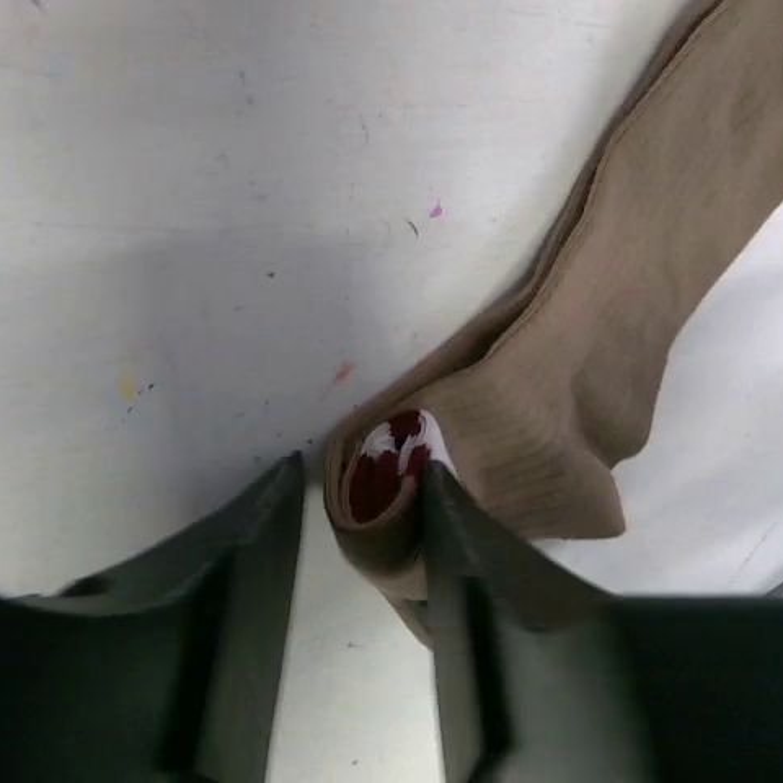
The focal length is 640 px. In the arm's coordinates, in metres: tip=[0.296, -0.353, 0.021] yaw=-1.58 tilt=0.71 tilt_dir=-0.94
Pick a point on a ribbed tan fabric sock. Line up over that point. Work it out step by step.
Ribbed tan fabric sock: pixel (539, 392)
Where the gripper would land: (360, 471)
Error right in the image ≈ 0.059 m
Error up in the image ≈ 0.004 m
Image right, in the arm's axes = (cos(yaw), sin(yaw)) = (cos(-1.58), sin(-1.58)) = (-0.009, -1.000)
Image up, in the arm's axes = (-sin(yaw), cos(yaw)) = (1.000, -0.009)
Move = error right · image right + error up · image up = 0.059 · (-0.009, -1.000) + 0.004 · (1.000, -0.009) = (0.003, -0.059) m
Target = tip + move = (0.296, -0.353) + (0.003, -0.059) = (0.299, -0.412) m
Length of the move = √(0.003² + (-0.059)²) = 0.059 m
Lined up to begin with (within 0.02 m)? 0.059 ≥ 0.02, so no
